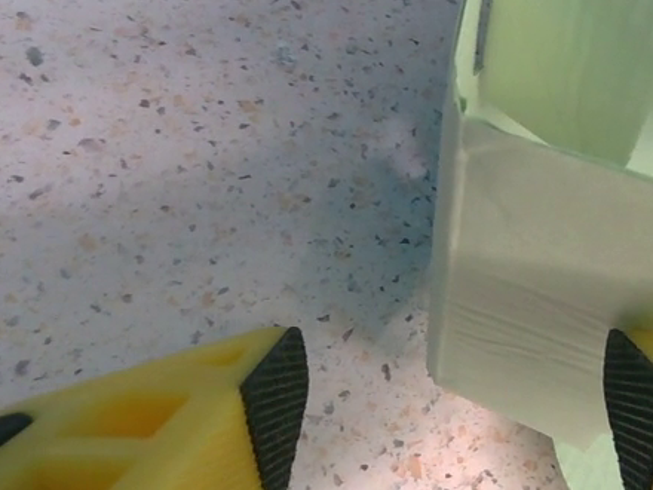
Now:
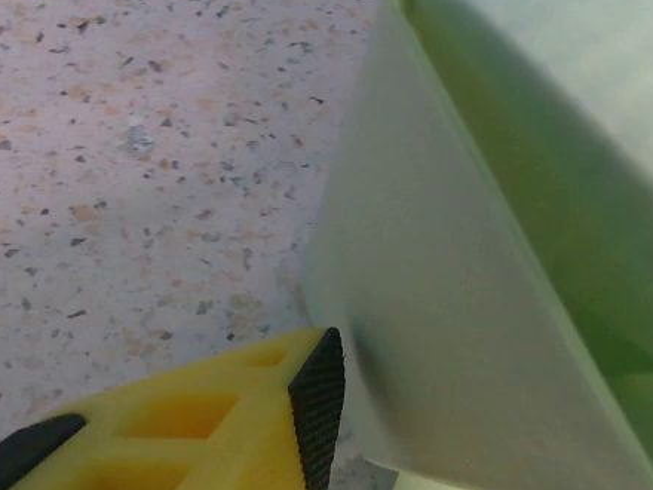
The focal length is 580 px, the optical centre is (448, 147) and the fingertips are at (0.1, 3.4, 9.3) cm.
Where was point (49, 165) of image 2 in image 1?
[223, 69]
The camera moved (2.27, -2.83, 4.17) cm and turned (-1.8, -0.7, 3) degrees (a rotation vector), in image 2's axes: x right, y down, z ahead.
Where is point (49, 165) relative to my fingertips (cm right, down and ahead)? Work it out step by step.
Match in image 1: (223, 69)
Lens distortion: small
With the camera's turn undone = (223, 69) rotated by (1.8, 0.7, -3) degrees = (226, 63)
Parallax in x = 226 - 49 = 177 px
Pixels from centre = 226 - 448 = -222 px
Depth = (focal length * move right - pixels from centre * move ahead) / parallax = (580 * 2.27 - (-222) * 4.17) / 177 = (1316.6 - (-925.74)) / 177 = 2242.34 / 177 = 12.7 cm
Right of the camera = (x - centre x) * depth / focal length = (49 - 448) * 12.7 / 580 = -8.7 cm
Down from the camera = (y - centre y) * depth / focal length = (165 - 147) * 12.7 / 580 = 0.4 cm
Offset = (right, down, depth) - fingertips = (-8.7, 0.4, 12.7) - (0.1, 3.4, 9.3) = (-8.8, -3.0, 3.4) cm
Is that point where the fingertips would close? no
